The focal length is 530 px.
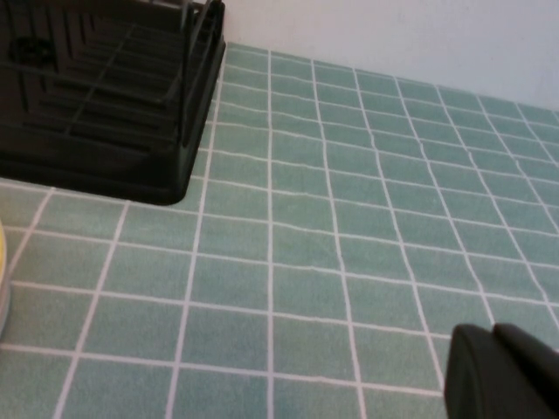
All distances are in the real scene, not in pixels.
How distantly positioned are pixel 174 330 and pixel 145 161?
0.345ft

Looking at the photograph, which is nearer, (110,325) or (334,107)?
(110,325)

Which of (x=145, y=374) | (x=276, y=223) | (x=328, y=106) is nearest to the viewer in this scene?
(x=145, y=374)

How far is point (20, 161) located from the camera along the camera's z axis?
0.299 m

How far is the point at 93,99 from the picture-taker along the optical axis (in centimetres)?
36.5

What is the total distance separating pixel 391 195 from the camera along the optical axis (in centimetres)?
36.8

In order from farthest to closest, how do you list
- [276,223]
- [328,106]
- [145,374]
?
[328,106], [276,223], [145,374]

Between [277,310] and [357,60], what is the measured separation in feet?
1.022

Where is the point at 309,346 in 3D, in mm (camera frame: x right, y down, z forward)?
(18, 65, 260)

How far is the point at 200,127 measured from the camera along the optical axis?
0.367 m

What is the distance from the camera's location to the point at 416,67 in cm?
50.5

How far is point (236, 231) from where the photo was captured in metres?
0.308

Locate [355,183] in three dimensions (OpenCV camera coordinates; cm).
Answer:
(5.8, -2.2, 36.9)

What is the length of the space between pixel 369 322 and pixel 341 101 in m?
0.232

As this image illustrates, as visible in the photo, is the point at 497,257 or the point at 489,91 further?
the point at 489,91

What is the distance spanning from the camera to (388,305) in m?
0.291

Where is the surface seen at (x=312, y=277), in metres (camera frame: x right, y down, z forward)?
(0.022, 0.034, 0.294)

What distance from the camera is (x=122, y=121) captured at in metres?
0.350

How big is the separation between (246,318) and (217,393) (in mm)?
43

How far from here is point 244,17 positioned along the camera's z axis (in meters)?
0.478

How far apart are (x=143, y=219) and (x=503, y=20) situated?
37.3 centimetres

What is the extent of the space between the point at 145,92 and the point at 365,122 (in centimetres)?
17.7
